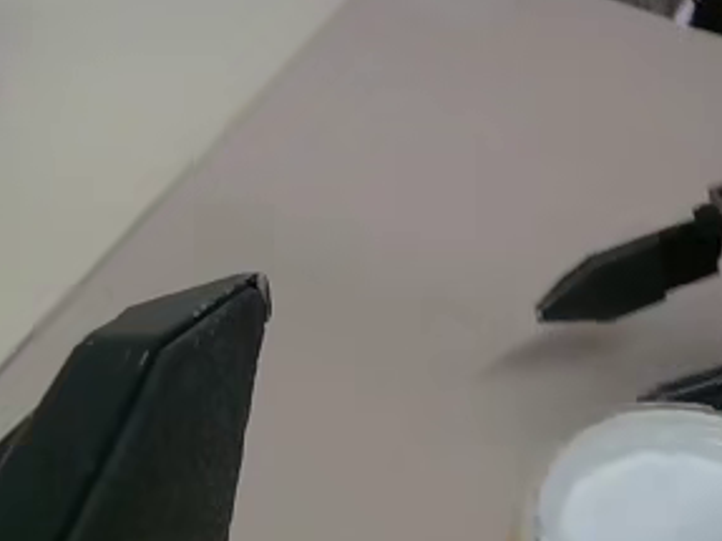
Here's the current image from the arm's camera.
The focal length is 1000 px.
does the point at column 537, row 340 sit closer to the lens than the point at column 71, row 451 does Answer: No.
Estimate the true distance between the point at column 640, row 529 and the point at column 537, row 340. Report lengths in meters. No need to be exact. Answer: 0.25
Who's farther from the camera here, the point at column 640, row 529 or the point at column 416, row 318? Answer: point at column 416, row 318
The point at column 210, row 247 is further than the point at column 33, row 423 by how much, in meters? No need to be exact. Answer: 0.34
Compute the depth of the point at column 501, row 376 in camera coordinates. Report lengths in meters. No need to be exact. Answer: 0.38
